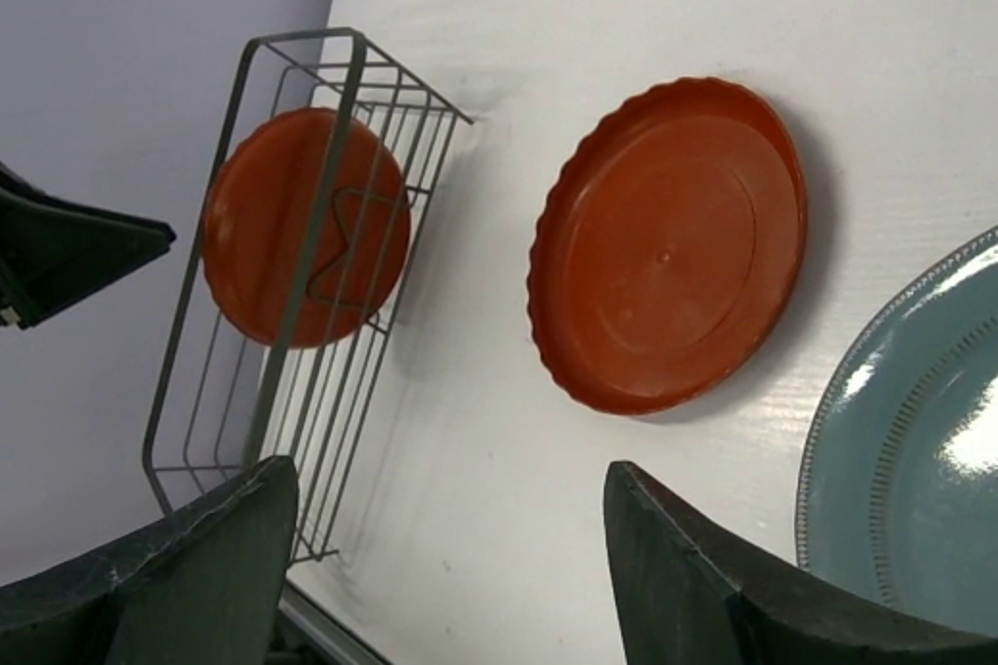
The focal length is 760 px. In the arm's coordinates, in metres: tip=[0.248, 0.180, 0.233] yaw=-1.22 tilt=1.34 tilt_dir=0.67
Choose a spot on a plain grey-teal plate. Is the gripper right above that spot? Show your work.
Plain grey-teal plate: at (970, 450)
Going straight down, the gripper lands at: (936, 542)
Gap right in the picture ≈ 0.016 m
Gap up in the picture ≈ 0.030 m
Picture right, in the arm's axes = (cos(yaw), sin(yaw)) = (cos(-1.22), sin(-1.22)) = (0.344, -0.939)
Picture up, in the arm's axes = (-sin(yaw), cos(yaw)) = (0.939, 0.344)
Move = gap right × picture right + gap up × picture up = 0.016 × (0.344, -0.939) + 0.030 × (0.939, 0.344) = (0.034, -0.005) m
New position = tip + move = (0.248, 0.180) + (0.034, -0.005) = (0.282, 0.175) m
Length of the move = √(0.034² + (-0.005)²) = 0.034 m
Lined up (within 0.02 m)? 0.034 ≥ 0.02, so no
